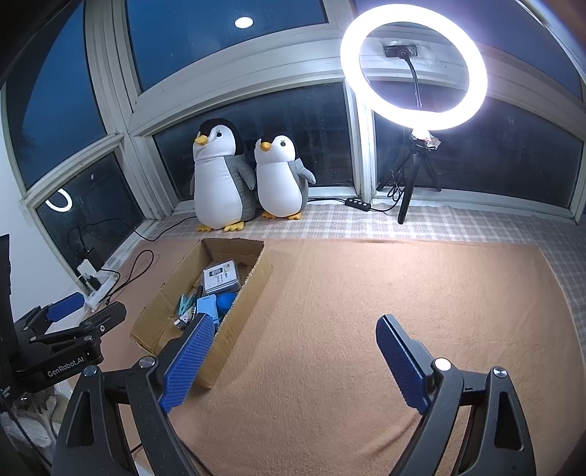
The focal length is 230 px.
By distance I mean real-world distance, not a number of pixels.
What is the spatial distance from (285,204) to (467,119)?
447 mm

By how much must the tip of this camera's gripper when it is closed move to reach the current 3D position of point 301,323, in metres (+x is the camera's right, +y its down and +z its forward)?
(0.010, 0.070, 0.211)

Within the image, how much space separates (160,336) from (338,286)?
0.343 metres

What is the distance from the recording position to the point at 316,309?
1.157 ft

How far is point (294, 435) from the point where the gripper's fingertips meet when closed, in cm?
20.3

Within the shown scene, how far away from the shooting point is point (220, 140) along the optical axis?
0.480m

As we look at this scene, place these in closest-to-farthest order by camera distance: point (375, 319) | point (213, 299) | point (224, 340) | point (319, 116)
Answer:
point (224, 340) → point (375, 319) → point (213, 299) → point (319, 116)

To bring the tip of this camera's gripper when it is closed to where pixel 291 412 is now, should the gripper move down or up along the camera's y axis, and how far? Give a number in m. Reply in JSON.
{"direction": "down", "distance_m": 0.165}

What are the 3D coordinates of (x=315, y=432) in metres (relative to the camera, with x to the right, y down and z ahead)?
(0.026, 0.217, 0.211)

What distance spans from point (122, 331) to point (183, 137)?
59.2 cm

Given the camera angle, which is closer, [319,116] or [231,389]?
[231,389]

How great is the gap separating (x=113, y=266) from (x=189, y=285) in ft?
1.298

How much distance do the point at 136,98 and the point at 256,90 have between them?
0.425 m

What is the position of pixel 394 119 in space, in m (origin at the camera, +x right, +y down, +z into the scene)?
(0.198, -0.265, 0.357)

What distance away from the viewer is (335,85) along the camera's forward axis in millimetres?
420

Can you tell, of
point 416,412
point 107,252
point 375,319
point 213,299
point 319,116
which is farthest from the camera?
point 107,252

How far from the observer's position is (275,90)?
1.453 ft

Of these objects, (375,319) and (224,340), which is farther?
(375,319)

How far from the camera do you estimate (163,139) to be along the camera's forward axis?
0.611m

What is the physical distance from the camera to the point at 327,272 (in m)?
0.410

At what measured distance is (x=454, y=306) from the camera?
0.293 metres

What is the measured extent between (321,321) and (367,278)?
11.4 cm

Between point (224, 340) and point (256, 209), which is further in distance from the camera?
point (256, 209)

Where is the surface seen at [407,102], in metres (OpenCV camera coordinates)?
(0.248, -0.333, 0.368)

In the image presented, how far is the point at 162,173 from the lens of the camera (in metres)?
0.686

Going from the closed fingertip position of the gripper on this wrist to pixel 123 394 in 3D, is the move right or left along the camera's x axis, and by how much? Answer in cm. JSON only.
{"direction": "left", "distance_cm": 6.4}

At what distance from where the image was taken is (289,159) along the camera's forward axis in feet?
1.574
